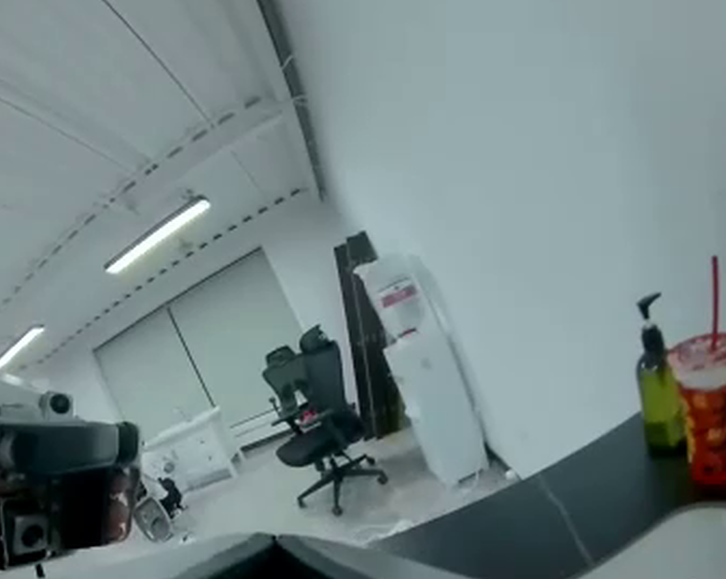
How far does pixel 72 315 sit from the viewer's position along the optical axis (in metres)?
3.238

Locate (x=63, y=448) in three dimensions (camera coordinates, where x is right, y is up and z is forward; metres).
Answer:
(-0.165, -0.082, 0.115)

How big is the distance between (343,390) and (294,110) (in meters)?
2.113

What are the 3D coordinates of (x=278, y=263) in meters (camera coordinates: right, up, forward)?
(-1.065, 0.359, 4.176)

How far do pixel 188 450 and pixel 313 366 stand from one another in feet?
7.145

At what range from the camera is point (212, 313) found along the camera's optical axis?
13.236 ft

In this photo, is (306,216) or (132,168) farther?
(306,216)

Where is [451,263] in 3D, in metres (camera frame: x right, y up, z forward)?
(0.355, 0.108, 1.368)

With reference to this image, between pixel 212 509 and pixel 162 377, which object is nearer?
pixel 212 509

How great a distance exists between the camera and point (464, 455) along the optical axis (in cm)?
165.9

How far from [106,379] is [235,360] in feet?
6.820

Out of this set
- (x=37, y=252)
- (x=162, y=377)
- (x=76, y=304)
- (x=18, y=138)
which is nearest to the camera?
(x=18, y=138)

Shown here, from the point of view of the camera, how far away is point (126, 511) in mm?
150

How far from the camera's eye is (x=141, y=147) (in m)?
2.031

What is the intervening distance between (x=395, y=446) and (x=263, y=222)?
3.186 metres

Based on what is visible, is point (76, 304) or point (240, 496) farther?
point (76, 304)

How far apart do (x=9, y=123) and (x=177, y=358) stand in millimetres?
3462

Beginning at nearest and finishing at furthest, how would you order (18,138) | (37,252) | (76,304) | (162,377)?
(18,138) < (37,252) < (76,304) < (162,377)

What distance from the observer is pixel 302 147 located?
2.989 m

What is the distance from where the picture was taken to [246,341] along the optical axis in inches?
160.59

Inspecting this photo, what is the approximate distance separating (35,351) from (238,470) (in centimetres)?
364.3

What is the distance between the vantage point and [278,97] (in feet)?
7.313

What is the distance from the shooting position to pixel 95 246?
2301mm
